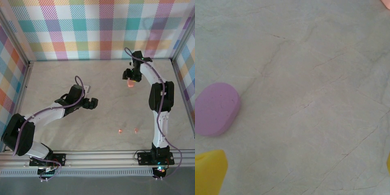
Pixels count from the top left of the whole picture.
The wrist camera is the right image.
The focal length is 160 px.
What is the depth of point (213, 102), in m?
0.17
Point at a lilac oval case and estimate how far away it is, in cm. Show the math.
Location: (213, 108)
Edges: (198, 133), (231, 85)
Apparent size = √((231 − 198)² + (133 − 85)²) = 58 px
True size ≈ 5.8 cm
Distance = focal length × true size ÷ apparent size = 160 × 5.8 ÷ 58 = 16.0 cm
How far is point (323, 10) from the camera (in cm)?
27.3
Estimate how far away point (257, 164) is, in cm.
17.9
